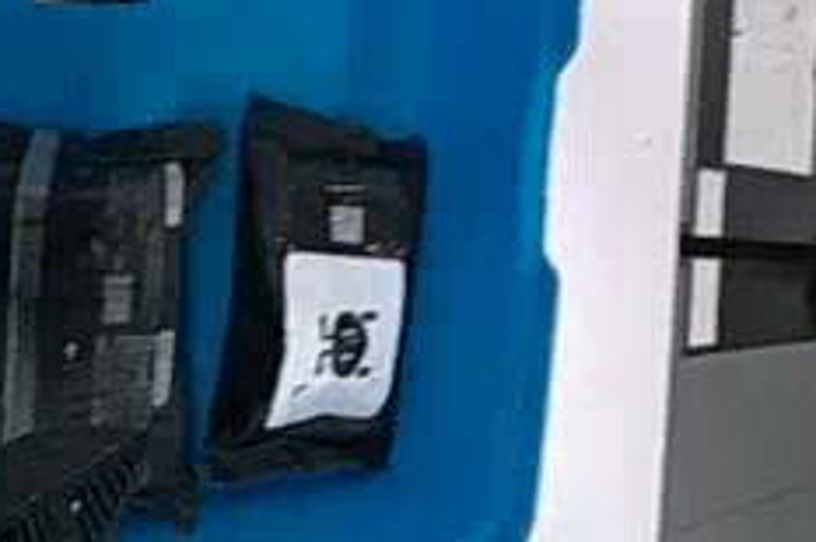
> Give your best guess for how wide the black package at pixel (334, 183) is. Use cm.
6.7 cm.
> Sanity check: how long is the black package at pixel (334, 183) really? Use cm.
13.8 cm.
